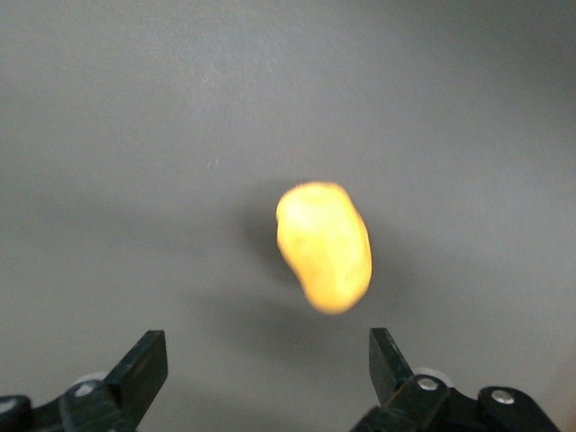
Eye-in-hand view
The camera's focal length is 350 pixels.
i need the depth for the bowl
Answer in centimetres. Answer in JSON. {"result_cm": null}
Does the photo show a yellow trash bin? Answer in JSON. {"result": false}
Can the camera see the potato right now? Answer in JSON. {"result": true}
